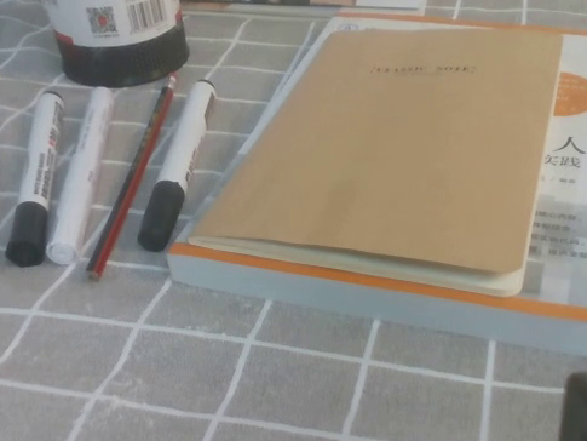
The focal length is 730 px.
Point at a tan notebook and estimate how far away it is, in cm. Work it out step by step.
Pixel: (398, 160)
Edge pixels: (271, 123), (540, 166)
Size in pixels = √((540 - 271)² + (166 - 123)²) = 272 px
Physical size ≈ 13.5 cm
Distance = focal length × physical size / size in pixels = 730 × 13.5 / 272 = 36.2 cm
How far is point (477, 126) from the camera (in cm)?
35.5
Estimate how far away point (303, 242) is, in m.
0.30
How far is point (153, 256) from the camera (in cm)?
33.7
